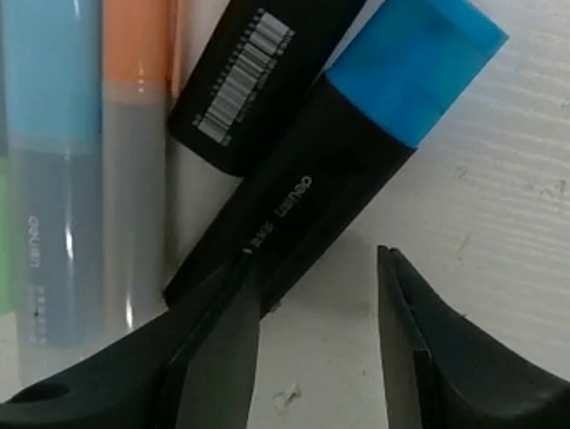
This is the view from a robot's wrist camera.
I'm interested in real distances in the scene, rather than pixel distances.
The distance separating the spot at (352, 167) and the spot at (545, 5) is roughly 5.6 centimeters.
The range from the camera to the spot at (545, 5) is 14.0 centimeters.
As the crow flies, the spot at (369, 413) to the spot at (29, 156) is 10.9 centimeters.
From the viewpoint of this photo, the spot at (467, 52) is 13.4 centimeters away.
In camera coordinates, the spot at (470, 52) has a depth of 13.4 centimeters.
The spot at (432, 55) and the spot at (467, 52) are 0.7 centimeters apart.
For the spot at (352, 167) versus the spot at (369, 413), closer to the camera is the spot at (352, 167).
